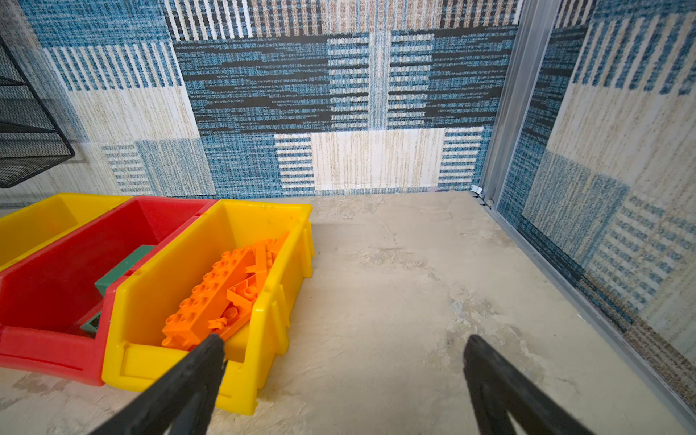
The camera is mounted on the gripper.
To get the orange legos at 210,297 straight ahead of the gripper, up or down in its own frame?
down
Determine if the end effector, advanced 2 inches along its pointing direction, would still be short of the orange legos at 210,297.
yes
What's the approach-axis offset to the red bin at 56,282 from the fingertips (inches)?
4.9
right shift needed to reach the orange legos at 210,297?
no
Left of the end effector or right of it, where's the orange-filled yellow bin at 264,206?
left
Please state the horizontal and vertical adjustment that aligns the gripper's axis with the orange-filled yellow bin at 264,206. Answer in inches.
3.5 to the left, then 1.3 down
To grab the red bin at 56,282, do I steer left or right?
left
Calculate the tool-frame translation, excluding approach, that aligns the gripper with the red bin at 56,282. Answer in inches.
10.8 to the left, then 2.9 down
